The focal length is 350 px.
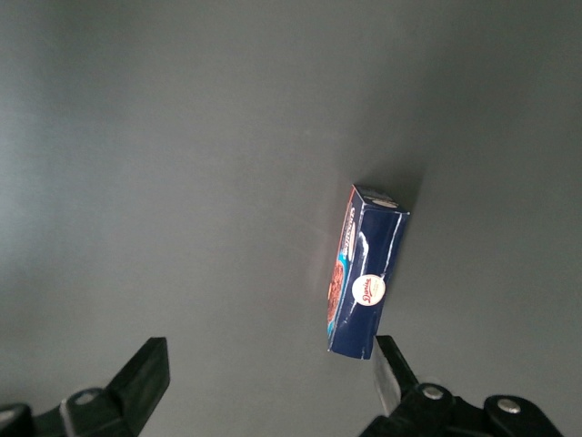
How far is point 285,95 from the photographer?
1.289 feet

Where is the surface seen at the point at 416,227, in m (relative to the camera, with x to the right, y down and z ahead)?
(0.146, 0.005, 0.418)

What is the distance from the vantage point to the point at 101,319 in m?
0.48

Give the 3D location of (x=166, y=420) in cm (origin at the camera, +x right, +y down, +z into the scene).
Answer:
(-18.7, 29.1, 51.8)

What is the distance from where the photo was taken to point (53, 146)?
1.400 ft

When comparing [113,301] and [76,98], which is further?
[113,301]

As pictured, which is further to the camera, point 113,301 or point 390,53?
point 113,301

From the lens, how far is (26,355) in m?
0.51

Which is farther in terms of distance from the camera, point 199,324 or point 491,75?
point 199,324

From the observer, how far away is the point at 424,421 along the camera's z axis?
0.09m

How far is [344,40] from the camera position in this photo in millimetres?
375

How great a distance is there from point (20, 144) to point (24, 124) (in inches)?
1.00

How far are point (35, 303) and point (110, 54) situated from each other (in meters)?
0.35

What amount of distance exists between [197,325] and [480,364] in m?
0.38

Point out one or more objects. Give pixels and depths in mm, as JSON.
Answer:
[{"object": "box", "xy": [367, 279], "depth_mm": 295}]

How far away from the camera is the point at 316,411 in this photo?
1.619 feet

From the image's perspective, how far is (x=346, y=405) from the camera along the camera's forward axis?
0.49 m

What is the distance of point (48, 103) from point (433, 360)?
0.57m
